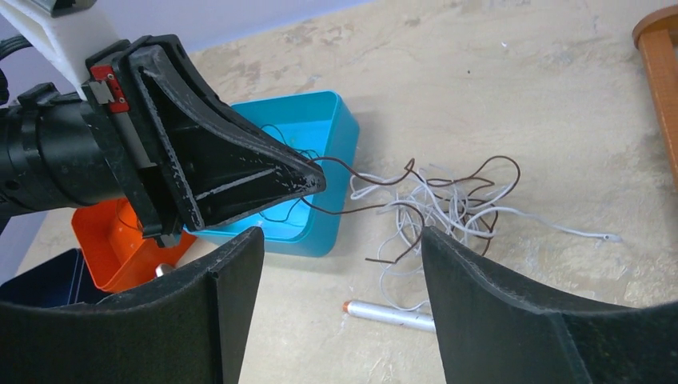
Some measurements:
[request] Does the blue tray at (307, 119) lie on the left-hand or right-hand side of the gripper?
[reply] Left, that's it.
[request] How far away from the viewer does the blue tray at (307, 119) sit? Give it in metres. Round it.
[reply] Estimated at 0.47 m.
